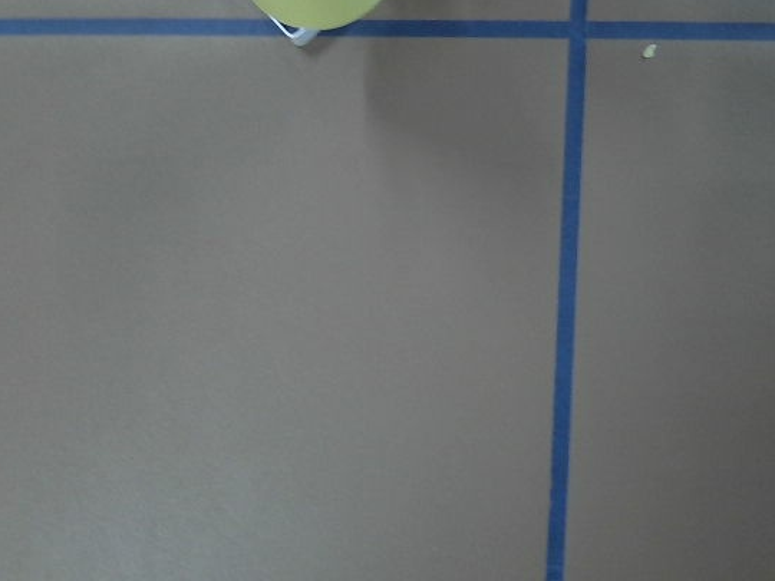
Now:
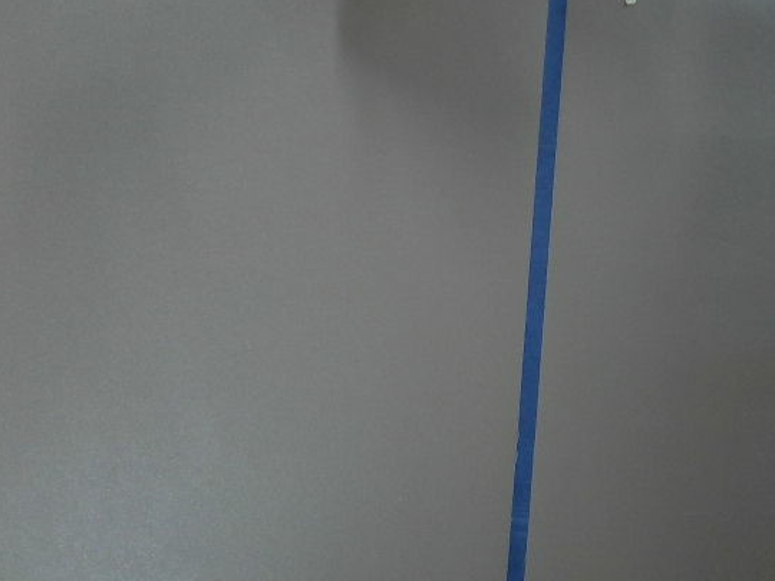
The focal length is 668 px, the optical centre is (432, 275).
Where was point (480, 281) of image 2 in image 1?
[511, 331]
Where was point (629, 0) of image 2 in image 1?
[647, 53]
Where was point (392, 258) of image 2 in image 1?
[424, 311]
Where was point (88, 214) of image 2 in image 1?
[132, 277]
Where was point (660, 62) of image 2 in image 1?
[680, 111]
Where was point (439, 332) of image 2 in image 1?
[473, 381]
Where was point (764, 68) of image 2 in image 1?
out of view
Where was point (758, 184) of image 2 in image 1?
out of view
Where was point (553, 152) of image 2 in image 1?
[578, 203]
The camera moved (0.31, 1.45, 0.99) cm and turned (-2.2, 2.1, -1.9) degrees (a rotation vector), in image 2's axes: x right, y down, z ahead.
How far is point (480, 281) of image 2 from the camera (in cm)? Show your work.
In image 1: (511, 331)
Lens distortion: small
Without the rotation = (511, 331) rotated by (2.2, -2.1, 1.9) degrees = (485, 307)
Disparity in y = 307 - 281 = 26 px
Pixels from centre = 307 - 275 = 32 px
Depth = (focal length * move down - pixels from centre * move ahead) / disparity = (668 * 1.45 - 32 * 0.99) / 26 = (968.6 - 31.68) / 26 = 936.92 / 26 = 36.0 cm
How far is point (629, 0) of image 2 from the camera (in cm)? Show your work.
In image 1: (647, 53)
Lens distortion: small
Without the rotation = (647, 53) rotated by (2.2, -2.1, 1.9) degrees = (631, 34)
Disparity in y = 34 - 0 = 34 px
Pixels from centre = 34 - 275 = -241 px
Depth = (focal length * move down - pixels from centre * move ahead) / disparity = (668 * 1.45 - (-241) * 0.99) / 34 = (968.6 - (-238.59)) / 34 = 1207.19 / 34 = 35.5 cm
